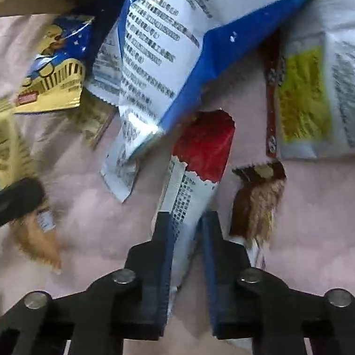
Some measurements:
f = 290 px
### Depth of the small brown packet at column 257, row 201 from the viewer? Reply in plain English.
The z-distance from the camera to the small brown packet at column 257, row 201 is 12.3 cm.

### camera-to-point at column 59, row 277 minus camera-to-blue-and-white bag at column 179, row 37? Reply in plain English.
Measured from the camera, the point at column 59, row 277 sits behind the blue-and-white bag at column 179, row 37 by 11.7 cm.

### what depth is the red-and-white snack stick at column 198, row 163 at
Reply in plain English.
Relative to the camera, the red-and-white snack stick at column 198, row 163 sits at a depth of 12.2 cm.

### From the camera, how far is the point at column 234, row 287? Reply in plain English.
The distance between the lens and the point at column 234, row 287 is 8.0 cm.

